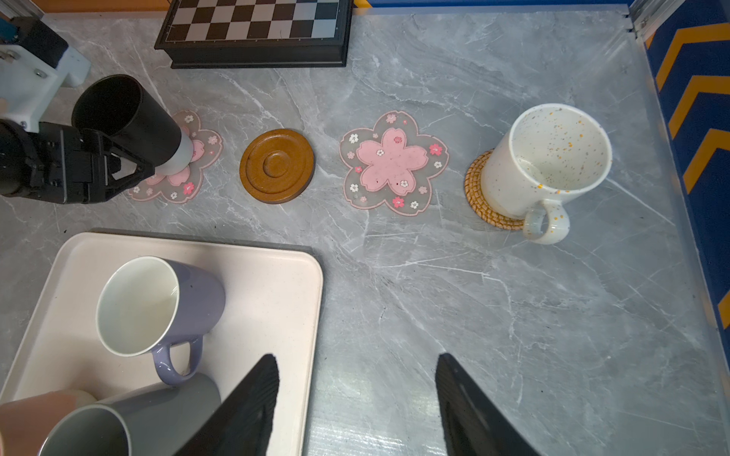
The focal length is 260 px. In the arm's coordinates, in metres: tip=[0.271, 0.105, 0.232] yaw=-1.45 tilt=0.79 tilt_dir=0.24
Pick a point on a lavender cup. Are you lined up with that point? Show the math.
Lavender cup: pixel (161, 304)
Spot straight below the gripper: (375, 327)
Error right in the picture ≈ -0.258 m
Error up in the picture ≈ 0.025 m
Picture right, in the arm's axes = (cos(yaw), sin(yaw)) = (cos(-1.45), sin(-1.45)) = (0.121, -0.993)
Picture up, in the arm's axes = (-sin(yaw), cos(yaw)) = (0.993, 0.121)
Move = error right * picture right + error up * picture up = -0.258 * (0.121, -0.993) + 0.025 * (0.993, 0.121) = (-0.006, 0.259) m
Target = tip + move = (0.271, 0.105) + (-0.006, 0.259) = (0.265, 0.364) m
Distance to move = sqrt((-0.006)^2 + 0.259^2) = 0.259 m
Lined up (within 0.02 m)? 0.259 >= 0.02, so no
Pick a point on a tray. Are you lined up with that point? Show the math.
Tray: pixel (272, 281)
Spot straight below the gripper: (375, 327)
Error right in the picture ≈ -0.130 m
Error up in the picture ≈ 0.053 m
Picture right, in the arm's axes = (cos(yaw), sin(yaw)) = (cos(-1.45), sin(-1.45)) = (0.121, -0.993)
Picture up, in the arm's axes = (-sin(yaw), cos(yaw)) = (0.993, 0.121)
Move = error right * picture right + error up * picture up = -0.130 * (0.121, -0.993) + 0.053 * (0.993, 0.121) = (0.037, 0.136) m
Target = tip + move = (0.271, 0.105) + (0.037, 0.136) = (0.308, 0.241) m
Distance to move = sqrt(0.037^2 + 0.136^2) = 0.141 m
Lined up (within 0.02 m)? 0.141 >= 0.02, so no
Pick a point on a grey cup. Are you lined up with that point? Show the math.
Grey cup: pixel (145, 421)
Spot straight below the gripper: (375, 327)
Error right in the picture ≈ -0.184 m
Error up in the picture ≈ -0.061 m
Picture right, in the arm's axes = (cos(yaw), sin(yaw)) = (cos(-1.45), sin(-1.45)) = (0.121, -0.993)
Picture up, in the arm's axes = (-sin(yaw), cos(yaw)) = (0.993, 0.121)
Move = error right * picture right + error up * picture up = -0.184 * (0.121, -0.993) + (-0.061) * (0.993, 0.121) = (-0.083, 0.175) m
Target = tip + move = (0.271, 0.105) + (-0.083, 0.175) = (0.188, 0.280) m
Distance to move = sqrt((-0.083)^2 + 0.175^2) = 0.194 m
Lined up (within 0.02 m)? 0.194 >= 0.02, so no
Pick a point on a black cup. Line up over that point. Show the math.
Black cup: pixel (115, 108)
Spot straight below the gripper: (375, 327)
Error right in the picture ≈ -0.331 m
Error up in the picture ≈ 0.256 m
Picture right, in the arm's axes = (cos(yaw), sin(yaw)) = (cos(-1.45), sin(-1.45)) = (0.121, -0.993)
Picture up, in the arm's axes = (-sin(yaw), cos(yaw)) = (0.993, 0.121)
Move = error right * picture right + error up * picture up = -0.331 * (0.121, -0.993) + 0.256 * (0.993, 0.121) = (0.214, 0.360) m
Target = tip + move = (0.271, 0.105) + (0.214, 0.360) = (0.485, 0.465) m
Distance to move = sqrt(0.214^2 + 0.360^2) = 0.419 m
Already lined up (within 0.02 m)? 0.419 >= 0.02, so no
